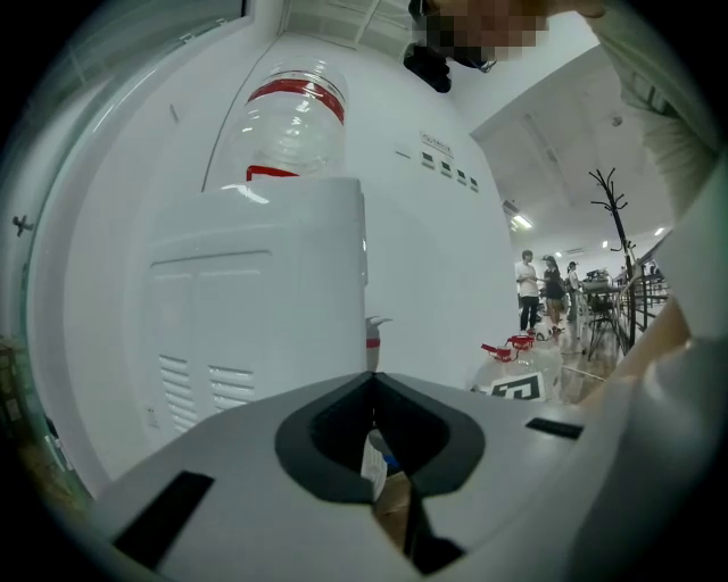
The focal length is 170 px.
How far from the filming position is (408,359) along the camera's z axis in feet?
1.881

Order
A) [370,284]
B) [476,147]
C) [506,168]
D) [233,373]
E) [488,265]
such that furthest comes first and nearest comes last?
1. [506,168]
2. [476,147]
3. [488,265]
4. [370,284]
5. [233,373]

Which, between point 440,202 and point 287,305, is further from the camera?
point 440,202

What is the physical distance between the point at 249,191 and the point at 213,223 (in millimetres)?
46

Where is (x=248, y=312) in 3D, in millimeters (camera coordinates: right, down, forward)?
(-95, 18, 123)

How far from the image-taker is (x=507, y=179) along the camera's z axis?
2.755 m

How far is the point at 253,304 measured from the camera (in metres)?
0.124

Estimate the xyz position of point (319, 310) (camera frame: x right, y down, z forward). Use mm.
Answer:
(-35, 16, 127)

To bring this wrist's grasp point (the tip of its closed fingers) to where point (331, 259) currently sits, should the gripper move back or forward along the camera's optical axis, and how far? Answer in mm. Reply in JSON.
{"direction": "forward", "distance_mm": 20}

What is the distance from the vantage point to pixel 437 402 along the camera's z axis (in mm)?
65

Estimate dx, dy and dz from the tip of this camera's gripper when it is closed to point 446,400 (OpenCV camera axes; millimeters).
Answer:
(29, -3, -44)

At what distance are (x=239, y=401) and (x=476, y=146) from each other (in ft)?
6.289

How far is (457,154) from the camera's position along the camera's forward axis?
87.6cm

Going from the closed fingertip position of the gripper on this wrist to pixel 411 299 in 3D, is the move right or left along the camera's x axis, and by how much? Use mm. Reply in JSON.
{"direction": "right", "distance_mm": 156}

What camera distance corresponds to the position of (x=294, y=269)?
0.128 meters

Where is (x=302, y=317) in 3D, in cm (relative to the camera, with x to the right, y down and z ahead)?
(-4.9, 2.1, 12.6)

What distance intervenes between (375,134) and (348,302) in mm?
888

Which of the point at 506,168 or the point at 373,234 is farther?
the point at 506,168

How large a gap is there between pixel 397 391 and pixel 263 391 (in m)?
0.113

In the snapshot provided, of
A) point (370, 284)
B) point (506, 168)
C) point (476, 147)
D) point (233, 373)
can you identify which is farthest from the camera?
point (506, 168)

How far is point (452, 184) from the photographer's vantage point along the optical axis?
0.788 m

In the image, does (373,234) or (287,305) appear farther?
(373,234)

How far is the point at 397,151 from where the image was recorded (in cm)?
66.5

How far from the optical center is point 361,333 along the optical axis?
0.129 metres

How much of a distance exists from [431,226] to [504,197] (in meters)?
4.572

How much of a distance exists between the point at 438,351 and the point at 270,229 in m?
0.690

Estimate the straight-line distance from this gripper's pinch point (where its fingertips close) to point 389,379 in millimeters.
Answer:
14
